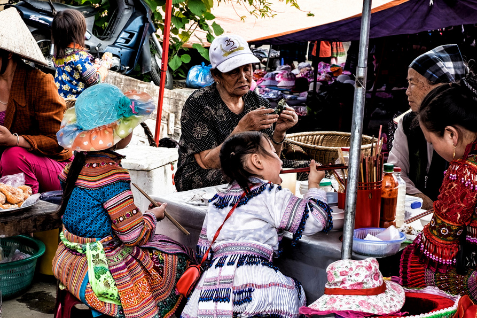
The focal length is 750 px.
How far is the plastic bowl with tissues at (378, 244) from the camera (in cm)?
298.6
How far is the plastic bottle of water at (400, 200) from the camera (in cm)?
323.8
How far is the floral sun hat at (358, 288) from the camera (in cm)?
261.7
